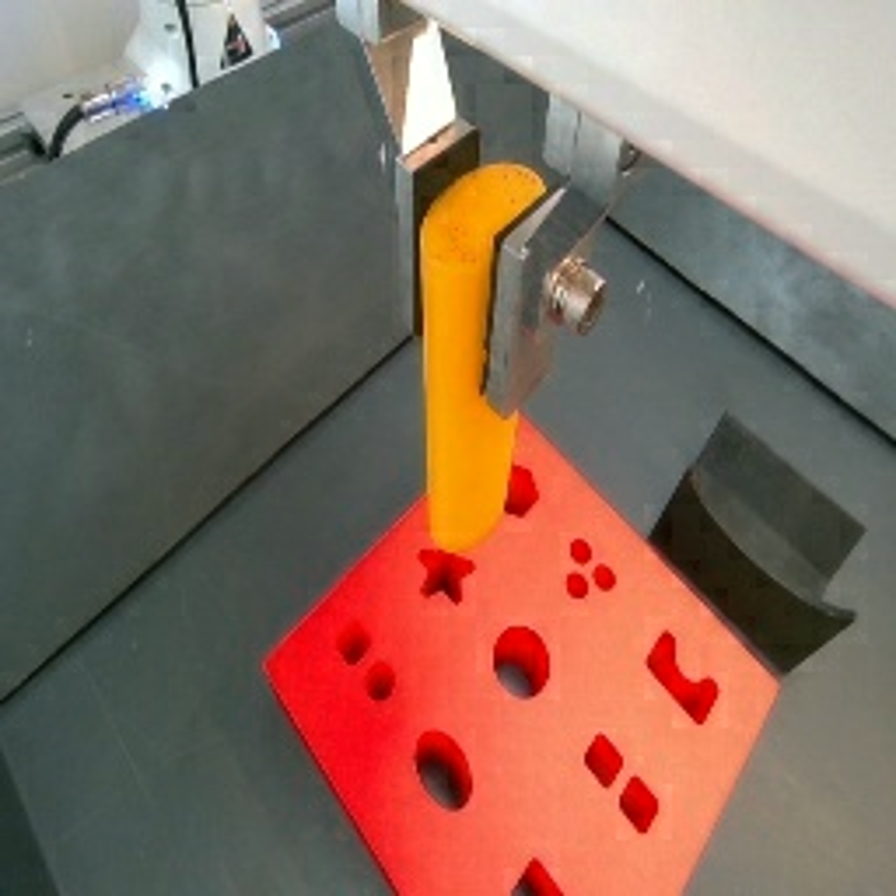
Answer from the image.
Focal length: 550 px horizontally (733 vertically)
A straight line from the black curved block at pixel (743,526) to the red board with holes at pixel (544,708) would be 8.9 in long.
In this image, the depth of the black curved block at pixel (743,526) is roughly 17.2 in.
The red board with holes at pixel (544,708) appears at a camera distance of 12.8 in.
